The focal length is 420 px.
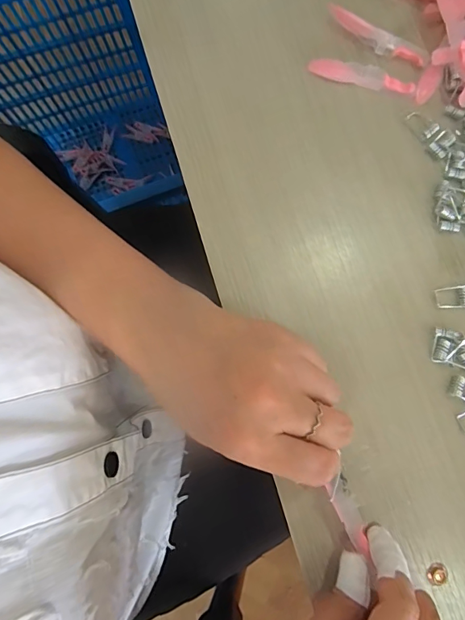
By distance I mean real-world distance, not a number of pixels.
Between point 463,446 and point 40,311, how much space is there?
25.9cm

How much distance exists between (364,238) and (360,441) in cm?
13.3

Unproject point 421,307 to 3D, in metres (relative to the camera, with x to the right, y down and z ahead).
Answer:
(0.128, -0.002, 0.271)

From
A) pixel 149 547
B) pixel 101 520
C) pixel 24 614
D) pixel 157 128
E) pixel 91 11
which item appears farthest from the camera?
pixel 157 128

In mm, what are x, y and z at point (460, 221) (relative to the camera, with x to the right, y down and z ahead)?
(157, -61, 271)

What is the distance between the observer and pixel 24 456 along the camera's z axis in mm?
218

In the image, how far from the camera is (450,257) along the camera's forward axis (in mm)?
275

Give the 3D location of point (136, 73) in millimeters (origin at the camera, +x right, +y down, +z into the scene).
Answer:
(-216, -552, 1008)

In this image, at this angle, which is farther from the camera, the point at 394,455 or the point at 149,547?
the point at 149,547

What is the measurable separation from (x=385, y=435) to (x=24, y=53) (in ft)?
3.23

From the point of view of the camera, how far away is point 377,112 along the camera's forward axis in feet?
0.96

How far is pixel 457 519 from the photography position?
247 millimetres

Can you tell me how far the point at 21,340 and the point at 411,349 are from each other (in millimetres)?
222

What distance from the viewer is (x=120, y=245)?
26.3 centimetres

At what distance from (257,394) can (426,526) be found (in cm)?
14.6

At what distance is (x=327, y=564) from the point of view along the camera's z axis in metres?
0.25

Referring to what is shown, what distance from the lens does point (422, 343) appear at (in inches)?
10.44

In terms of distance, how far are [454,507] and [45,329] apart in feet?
0.84

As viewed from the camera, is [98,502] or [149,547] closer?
[98,502]

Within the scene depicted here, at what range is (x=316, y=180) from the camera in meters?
0.29

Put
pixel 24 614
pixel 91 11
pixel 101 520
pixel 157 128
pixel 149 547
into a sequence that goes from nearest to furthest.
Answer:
pixel 24 614 → pixel 101 520 → pixel 149 547 → pixel 91 11 → pixel 157 128

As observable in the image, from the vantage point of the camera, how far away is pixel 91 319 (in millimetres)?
246

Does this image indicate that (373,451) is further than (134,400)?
No
